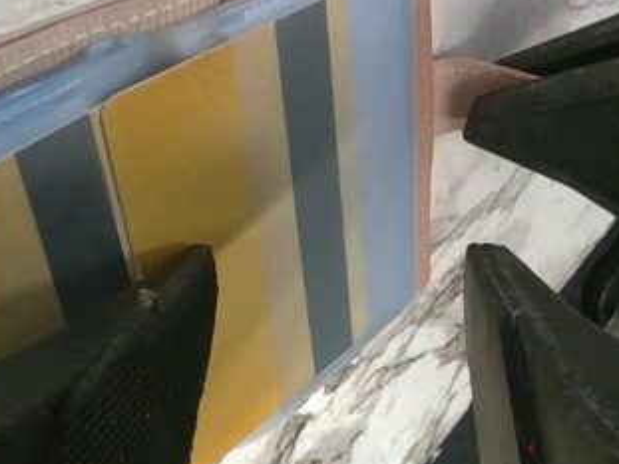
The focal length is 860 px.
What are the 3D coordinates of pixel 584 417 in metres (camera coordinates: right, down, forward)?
(0.024, 0.016, 0.075)

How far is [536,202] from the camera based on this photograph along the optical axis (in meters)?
0.278

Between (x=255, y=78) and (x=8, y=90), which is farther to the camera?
(x=255, y=78)

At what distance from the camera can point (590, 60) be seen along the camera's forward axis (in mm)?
191

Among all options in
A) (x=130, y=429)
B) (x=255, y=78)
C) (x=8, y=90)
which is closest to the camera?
(x=130, y=429)

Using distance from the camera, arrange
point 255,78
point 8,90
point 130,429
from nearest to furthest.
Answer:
point 130,429 < point 8,90 < point 255,78

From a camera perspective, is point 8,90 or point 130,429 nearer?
point 130,429

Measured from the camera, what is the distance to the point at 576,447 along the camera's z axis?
0.070 m

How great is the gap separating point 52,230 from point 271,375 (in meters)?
0.069

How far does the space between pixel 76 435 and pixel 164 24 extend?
0.076m

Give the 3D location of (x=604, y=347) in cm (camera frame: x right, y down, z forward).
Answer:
(3.3, 1.3, 9.6)

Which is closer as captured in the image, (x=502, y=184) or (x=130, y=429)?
(x=130, y=429)

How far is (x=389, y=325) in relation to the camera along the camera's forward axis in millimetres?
236

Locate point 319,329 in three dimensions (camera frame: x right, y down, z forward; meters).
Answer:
(0.003, 0.021, 0.194)

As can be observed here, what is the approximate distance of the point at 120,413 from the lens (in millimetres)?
96

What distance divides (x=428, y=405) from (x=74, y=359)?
0.627ft

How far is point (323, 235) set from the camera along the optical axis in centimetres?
18.3

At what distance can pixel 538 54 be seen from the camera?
7.75 inches

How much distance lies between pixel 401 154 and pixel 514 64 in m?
0.037

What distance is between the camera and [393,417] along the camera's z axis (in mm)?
257

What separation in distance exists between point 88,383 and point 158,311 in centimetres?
2.3

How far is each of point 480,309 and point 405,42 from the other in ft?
0.247

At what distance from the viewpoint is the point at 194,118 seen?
0.144 metres
